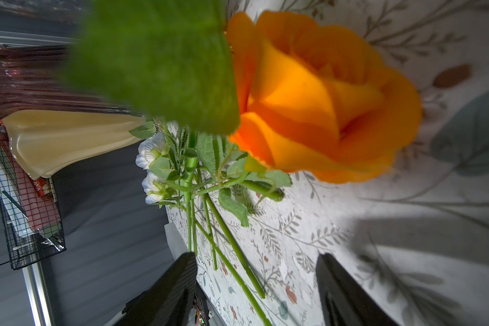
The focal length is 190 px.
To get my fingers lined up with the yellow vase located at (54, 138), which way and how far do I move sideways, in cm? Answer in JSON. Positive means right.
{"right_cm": -35.9}
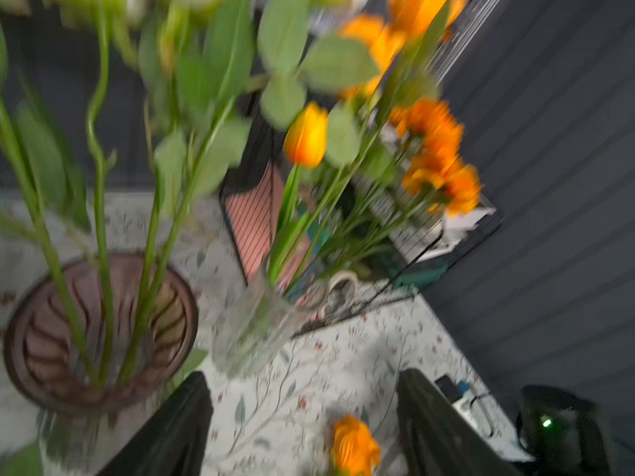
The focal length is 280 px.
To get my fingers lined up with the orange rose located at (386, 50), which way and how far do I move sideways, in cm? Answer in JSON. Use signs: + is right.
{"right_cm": 7.0}
